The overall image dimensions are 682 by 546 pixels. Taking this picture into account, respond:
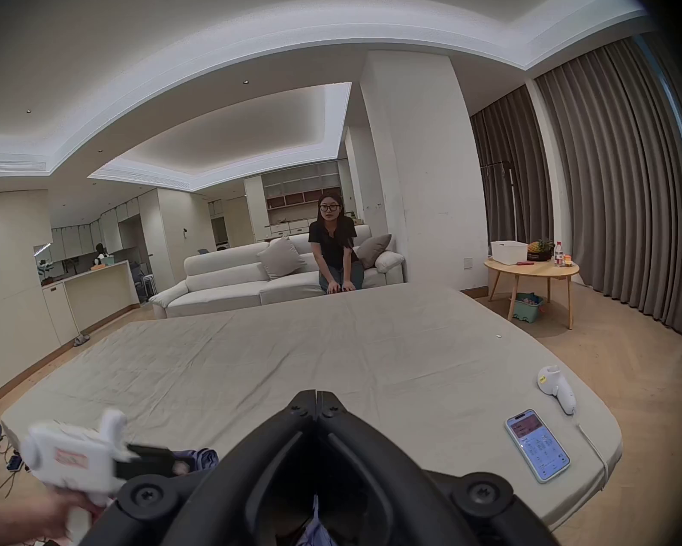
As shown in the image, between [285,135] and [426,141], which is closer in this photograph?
[426,141]

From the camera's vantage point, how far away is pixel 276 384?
0.548m

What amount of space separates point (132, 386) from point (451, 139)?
8.380ft

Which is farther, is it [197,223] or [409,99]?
[197,223]

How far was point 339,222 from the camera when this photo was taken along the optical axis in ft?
6.417

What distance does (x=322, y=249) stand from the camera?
201.0cm

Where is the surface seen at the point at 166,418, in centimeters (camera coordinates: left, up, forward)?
(41.0, -34.4, 40.9)

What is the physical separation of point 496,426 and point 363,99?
11.114 ft

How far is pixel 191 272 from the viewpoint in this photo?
8.698 feet

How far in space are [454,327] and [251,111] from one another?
357.0cm

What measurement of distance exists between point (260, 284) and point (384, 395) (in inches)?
83.41

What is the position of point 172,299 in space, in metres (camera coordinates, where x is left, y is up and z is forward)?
(1.863, -0.273, 2.259)

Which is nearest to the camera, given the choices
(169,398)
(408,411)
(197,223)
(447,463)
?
(447,463)

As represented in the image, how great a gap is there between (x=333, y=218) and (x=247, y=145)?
3440mm

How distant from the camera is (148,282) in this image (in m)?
4.393

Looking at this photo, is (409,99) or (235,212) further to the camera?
(235,212)

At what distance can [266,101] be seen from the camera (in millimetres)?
2657

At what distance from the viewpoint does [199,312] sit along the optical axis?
2164mm

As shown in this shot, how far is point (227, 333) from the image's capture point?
89.6 centimetres

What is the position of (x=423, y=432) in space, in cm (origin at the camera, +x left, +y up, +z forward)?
(-15.7, -27.9, 36.0)

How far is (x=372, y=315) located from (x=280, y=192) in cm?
554.4

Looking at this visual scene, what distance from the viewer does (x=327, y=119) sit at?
146.56 inches

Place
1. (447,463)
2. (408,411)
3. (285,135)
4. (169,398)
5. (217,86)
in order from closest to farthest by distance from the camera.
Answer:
(447,463) → (408,411) → (169,398) → (217,86) → (285,135)
